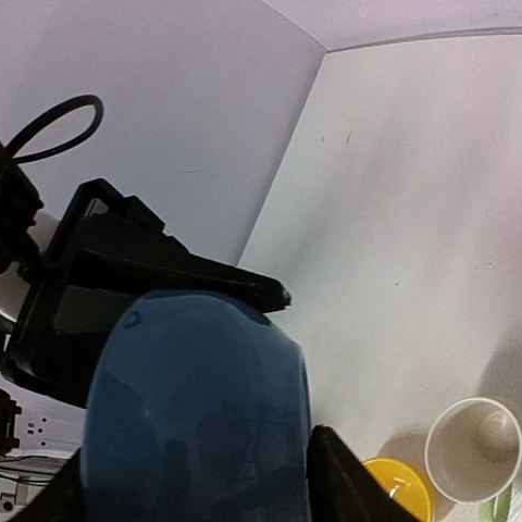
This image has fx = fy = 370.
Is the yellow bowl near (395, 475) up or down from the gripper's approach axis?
Move the gripper down.
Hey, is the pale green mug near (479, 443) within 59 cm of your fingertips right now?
yes
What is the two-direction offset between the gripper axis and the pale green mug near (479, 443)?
Shift 25.6 cm right and 18.3 cm down.
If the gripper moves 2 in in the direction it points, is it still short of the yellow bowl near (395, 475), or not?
yes
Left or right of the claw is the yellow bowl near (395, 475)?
Right, judging by the image.
